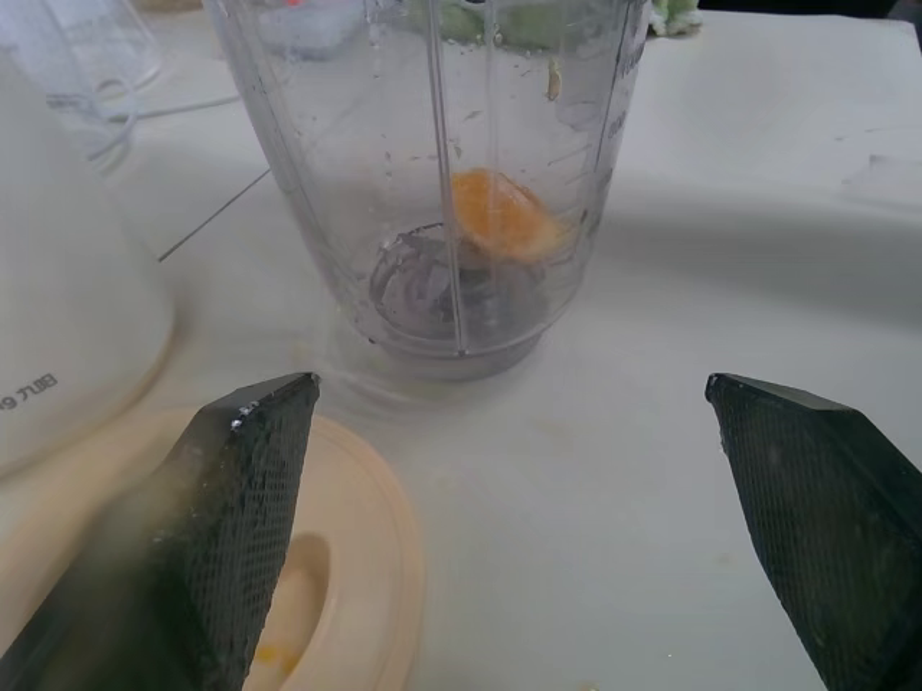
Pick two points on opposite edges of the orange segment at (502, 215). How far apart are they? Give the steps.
Physical span ≈ 2.3 cm
Endpoints: (483, 250), (519, 186)
Span in the image = √((519 - 483)² + (250 - 186)²) = 73 px
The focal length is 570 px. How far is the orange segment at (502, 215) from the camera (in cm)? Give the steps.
Distance = focal length · physical span / span in the image = 570 · 2.3 / 73 = 18.0 cm
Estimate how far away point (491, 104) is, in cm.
13.9
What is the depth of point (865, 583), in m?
0.063
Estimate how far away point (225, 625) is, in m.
0.063
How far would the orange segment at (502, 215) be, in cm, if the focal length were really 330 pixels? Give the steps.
Distance = focal length · physical span / span in the image = 330 · 2.3 / 73 = 10.4 cm
